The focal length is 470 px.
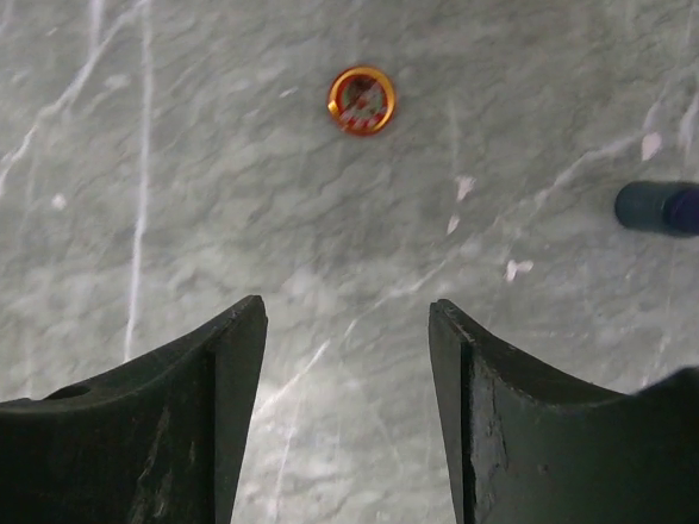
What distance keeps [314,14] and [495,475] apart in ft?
0.556

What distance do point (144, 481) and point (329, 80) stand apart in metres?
0.154

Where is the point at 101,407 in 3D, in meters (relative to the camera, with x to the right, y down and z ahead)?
(-0.033, 0.020, 0.064)

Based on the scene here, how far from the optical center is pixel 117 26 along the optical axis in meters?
0.180

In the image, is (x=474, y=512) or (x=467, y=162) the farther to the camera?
(x=467, y=162)

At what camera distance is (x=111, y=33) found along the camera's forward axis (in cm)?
18.1

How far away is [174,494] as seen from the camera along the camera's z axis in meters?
0.082

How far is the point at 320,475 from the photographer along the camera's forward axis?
0.212 meters

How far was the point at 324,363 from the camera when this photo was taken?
203mm

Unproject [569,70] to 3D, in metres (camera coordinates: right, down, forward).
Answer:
(0.087, -0.076, 0.179)

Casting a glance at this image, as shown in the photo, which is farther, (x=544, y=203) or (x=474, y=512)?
(x=544, y=203)

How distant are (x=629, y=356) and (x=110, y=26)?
0.830 feet

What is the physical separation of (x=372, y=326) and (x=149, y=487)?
0.133 m

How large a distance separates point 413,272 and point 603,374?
0.096 meters

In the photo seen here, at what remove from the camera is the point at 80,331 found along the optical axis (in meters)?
0.203

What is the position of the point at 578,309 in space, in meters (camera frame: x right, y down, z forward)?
(0.098, 0.020, 0.196)

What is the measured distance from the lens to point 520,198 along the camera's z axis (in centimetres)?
18.9

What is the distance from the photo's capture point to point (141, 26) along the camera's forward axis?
0.590ft

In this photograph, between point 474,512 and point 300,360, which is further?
point 300,360

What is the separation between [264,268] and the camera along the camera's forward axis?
19.6cm

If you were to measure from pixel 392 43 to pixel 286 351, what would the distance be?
0.133 meters
